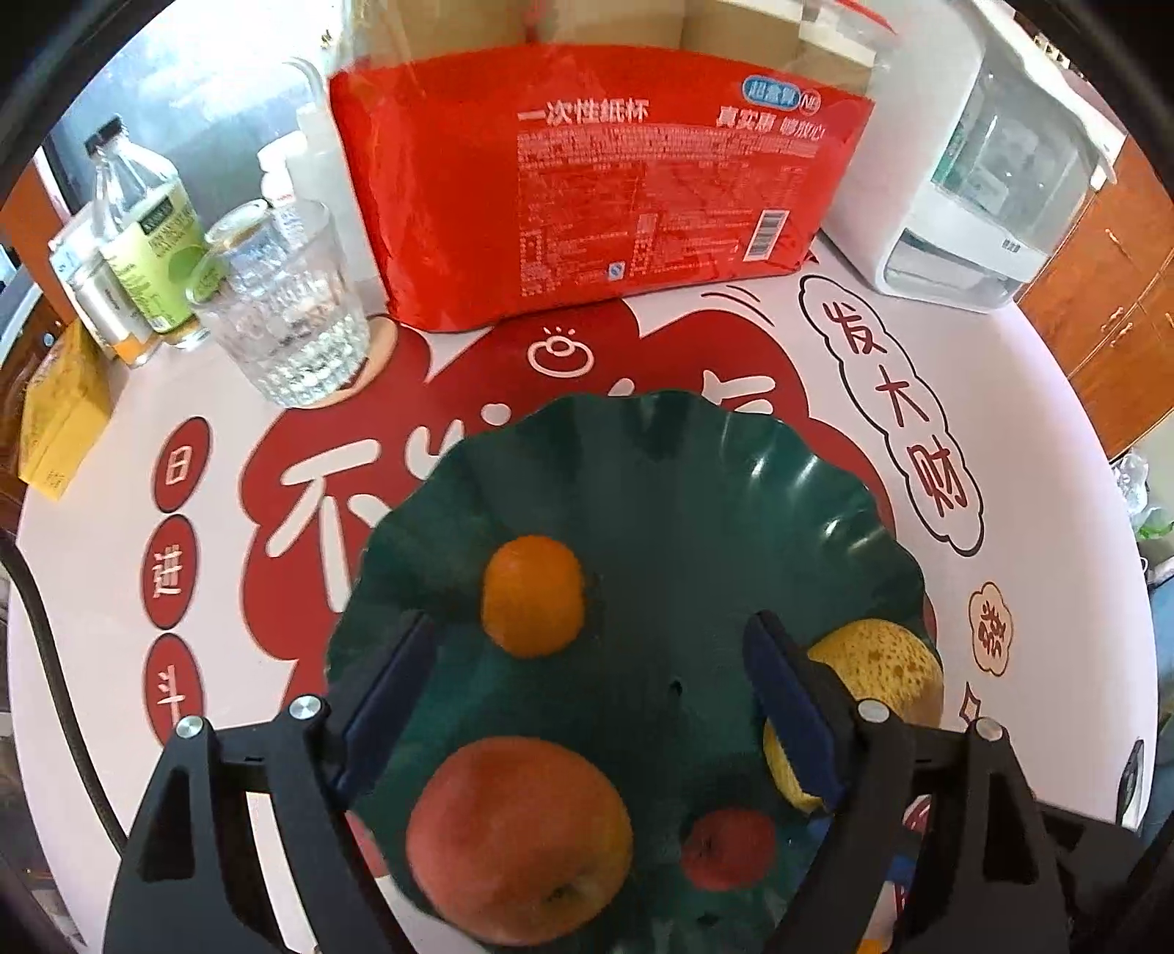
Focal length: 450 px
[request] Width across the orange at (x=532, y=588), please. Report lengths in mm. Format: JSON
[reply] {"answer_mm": 33}
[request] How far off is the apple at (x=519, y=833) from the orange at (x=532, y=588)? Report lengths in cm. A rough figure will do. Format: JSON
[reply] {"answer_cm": 7}
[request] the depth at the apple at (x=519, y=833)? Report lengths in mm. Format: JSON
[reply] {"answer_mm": 89}
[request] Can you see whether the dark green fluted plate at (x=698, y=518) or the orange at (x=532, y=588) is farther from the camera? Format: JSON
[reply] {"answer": "dark green fluted plate"}
